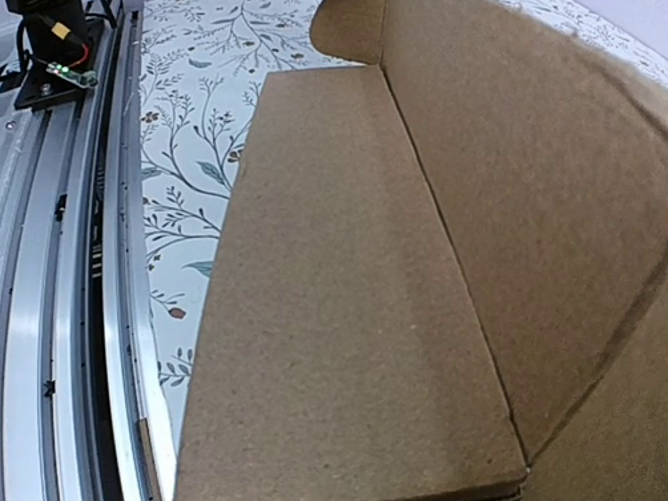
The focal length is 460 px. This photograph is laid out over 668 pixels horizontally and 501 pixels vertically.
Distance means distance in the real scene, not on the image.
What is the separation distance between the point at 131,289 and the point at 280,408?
0.19m

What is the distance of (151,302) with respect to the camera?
0.697ft

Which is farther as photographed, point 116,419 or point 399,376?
point 116,419

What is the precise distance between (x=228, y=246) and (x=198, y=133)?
231 millimetres

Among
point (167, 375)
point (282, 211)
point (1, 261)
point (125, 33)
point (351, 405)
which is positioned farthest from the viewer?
point (125, 33)

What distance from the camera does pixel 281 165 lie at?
0.12 metres

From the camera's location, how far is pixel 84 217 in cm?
25.3

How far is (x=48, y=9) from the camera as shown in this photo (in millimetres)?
317

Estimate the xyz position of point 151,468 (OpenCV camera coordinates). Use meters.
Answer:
(-0.082, 0.098, 0.176)

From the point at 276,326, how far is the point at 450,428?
0.04 metres

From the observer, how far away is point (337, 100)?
15.7 cm

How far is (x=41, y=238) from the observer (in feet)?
0.77

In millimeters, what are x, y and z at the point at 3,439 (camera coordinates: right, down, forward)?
(-150, 86, 156)

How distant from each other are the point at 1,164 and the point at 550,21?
668 mm

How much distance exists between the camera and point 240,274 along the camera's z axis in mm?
92

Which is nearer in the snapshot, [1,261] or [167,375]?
[167,375]

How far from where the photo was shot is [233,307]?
8.5 cm
